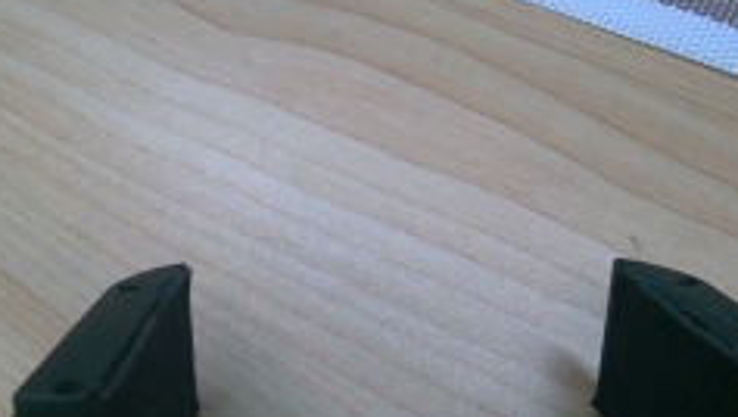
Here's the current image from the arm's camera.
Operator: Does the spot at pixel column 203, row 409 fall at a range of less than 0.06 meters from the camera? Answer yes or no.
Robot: no
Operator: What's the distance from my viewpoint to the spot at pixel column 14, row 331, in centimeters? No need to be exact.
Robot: Roughly 11 centimeters from the viewpoint.
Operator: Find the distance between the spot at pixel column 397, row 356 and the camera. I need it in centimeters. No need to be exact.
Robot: The camera is 11 centimeters from the spot at pixel column 397, row 356.
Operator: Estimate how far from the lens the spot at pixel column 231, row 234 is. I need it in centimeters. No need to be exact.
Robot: The spot at pixel column 231, row 234 sits about 12 centimeters away.
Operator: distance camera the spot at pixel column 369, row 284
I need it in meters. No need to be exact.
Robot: Close to 0.12 meters.
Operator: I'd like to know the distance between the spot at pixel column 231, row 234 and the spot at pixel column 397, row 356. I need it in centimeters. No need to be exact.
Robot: My estimate is 4 centimeters.
